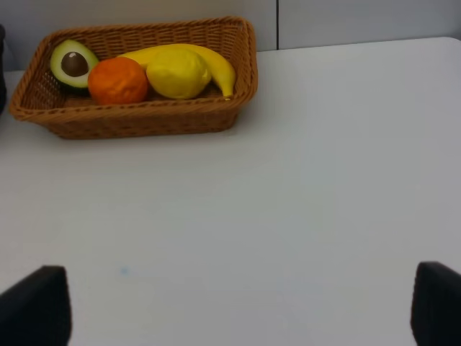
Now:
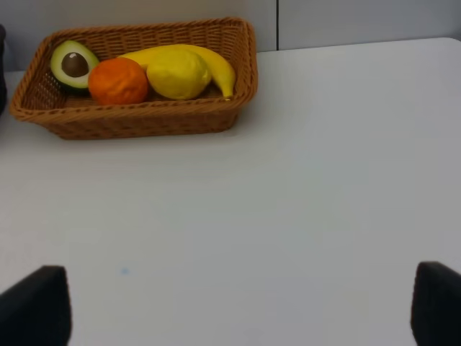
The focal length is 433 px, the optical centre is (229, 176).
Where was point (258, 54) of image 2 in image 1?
[258, 53]
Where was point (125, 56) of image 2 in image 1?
[125, 56]
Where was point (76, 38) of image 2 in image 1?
[76, 37]
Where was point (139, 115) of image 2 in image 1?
[139, 115]
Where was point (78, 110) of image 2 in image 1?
[77, 110]
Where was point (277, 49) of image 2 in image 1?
[277, 48]
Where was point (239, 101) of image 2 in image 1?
[239, 100]
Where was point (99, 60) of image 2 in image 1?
[99, 60]
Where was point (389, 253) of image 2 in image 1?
[389, 253]
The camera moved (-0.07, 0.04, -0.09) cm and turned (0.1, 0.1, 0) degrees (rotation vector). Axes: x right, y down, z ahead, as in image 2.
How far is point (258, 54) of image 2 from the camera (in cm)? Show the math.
In image 1: (258, 53)
Lens distortion: small
With the camera's turn undone = (258, 53) rotated by (-0.1, -0.1, 0) degrees = (257, 54)
Shift in x = 257 − 258 = -1 px, too small to triangulate
Depth by eye ≈ 67.2 cm
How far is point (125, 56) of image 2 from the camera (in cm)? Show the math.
In image 1: (125, 56)
Lens distortion: small
With the camera's turn undone = (125, 56) rotated by (-0.1, -0.1, 0) degrees = (124, 57)
Shift in x = 124 − 125 = -1 px, too small to triangulate
Depth by eye ≈ 60.5 cm
